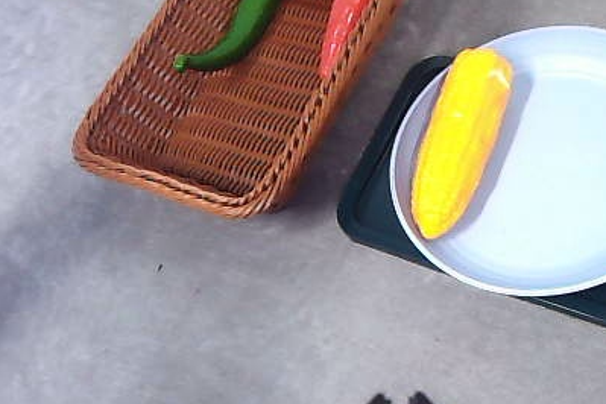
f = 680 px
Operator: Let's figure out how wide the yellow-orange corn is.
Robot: 0.045 meters
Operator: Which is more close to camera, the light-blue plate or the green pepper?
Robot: the light-blue plate
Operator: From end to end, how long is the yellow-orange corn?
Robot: 0.134 meters
